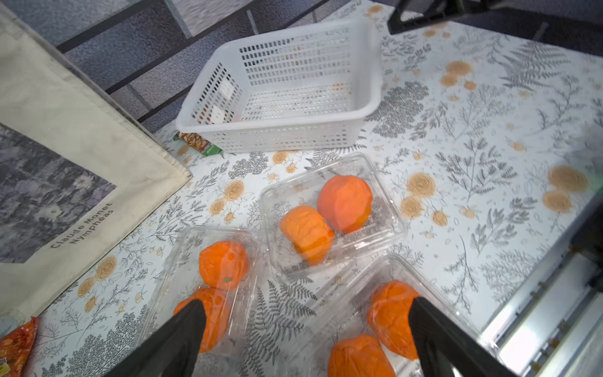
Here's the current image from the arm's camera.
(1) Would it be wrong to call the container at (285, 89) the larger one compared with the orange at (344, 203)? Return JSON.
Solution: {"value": "no"}
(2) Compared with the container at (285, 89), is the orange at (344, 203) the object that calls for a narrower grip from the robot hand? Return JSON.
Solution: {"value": "yes"}
